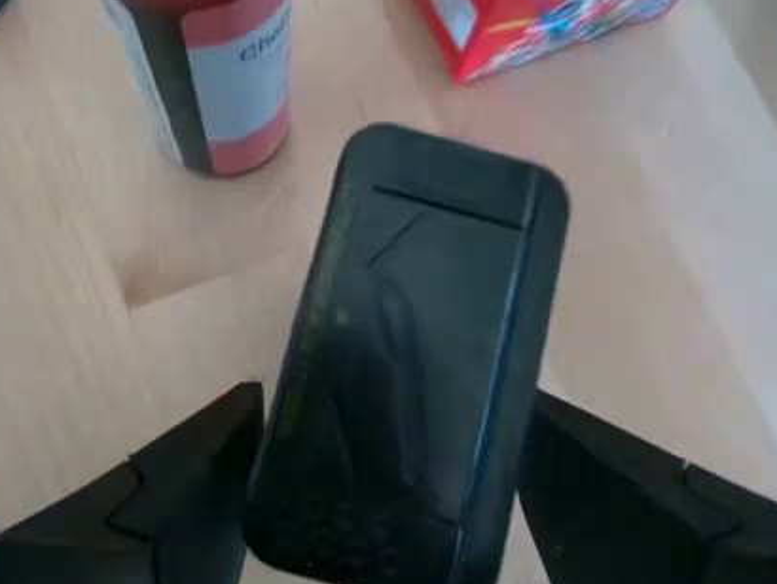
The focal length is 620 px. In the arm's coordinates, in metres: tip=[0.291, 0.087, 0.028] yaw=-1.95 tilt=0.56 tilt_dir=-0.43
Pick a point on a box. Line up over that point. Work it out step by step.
Box: pixel (508, 16)
Going straight down, the gripper lands at: (394, 411)
Error right in the image ≈ 0.030 m
Error up in the image ≈ 0.092 m
Image right, in the arm's axes = (cos(yaw), sin(yaw)) = (cos(-1.95), sin(-1.95)) = (-0.370, -0.929)
Image up, in the arm's axes = (-sin(yaw), cos(yaw)) = (0.929, -0.370)
Move = error right × image right + error up × image up = 0.030 × (-0.370, -0.929) + 0.092 × (0.929, -0.370) = (0.074, -0.062) m
Goal = tip + move = (0.291, 0.087) + (0.074, -0.062) = (0.365, 0.025) m
Distance to move = √(0.074² + (-0.062)²) = 0.097 m
Lined up to begin with (within 0.02 m)? 0.097 ≥ 0.02, so no
